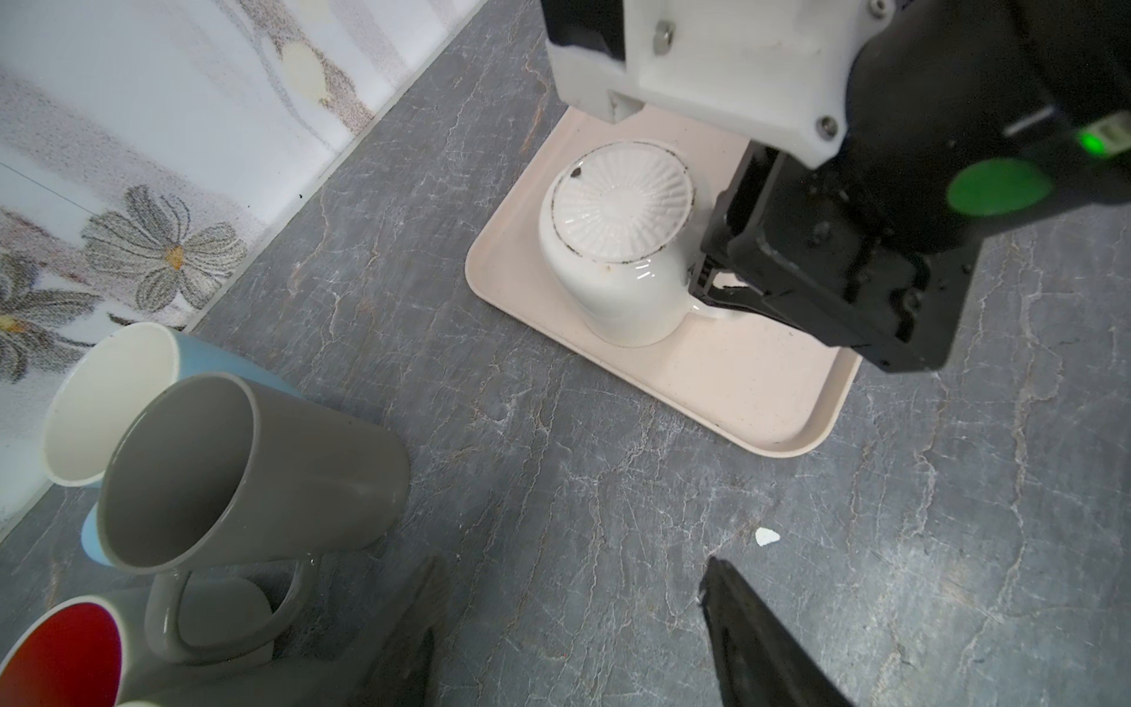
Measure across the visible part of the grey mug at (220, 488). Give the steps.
Actual size ≈ 12.5 cm
Edge pixels: (143, 409), (315, 585)
Size in pixels = √((315 − 143)² + (585 − 409)²) = 246 px
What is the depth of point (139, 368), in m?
0.231
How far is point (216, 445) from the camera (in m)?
0.211
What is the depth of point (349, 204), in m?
0.379
